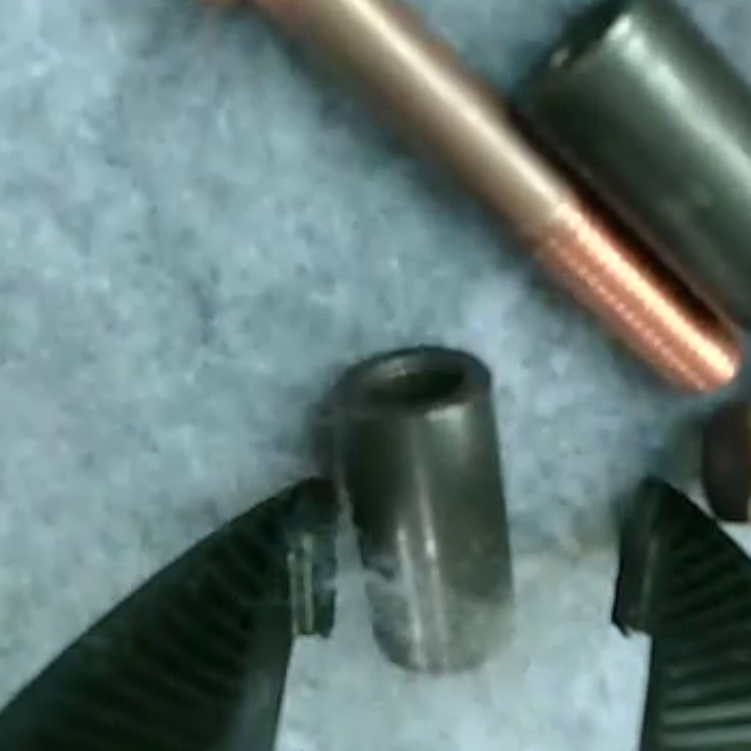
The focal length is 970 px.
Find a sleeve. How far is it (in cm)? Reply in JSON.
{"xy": [424, 511], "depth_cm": 10.7}
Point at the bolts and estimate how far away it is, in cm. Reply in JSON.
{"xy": [433, 132], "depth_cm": 9.6}
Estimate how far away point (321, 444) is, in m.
0.119
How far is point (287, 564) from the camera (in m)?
0.108
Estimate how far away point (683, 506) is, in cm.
11.4
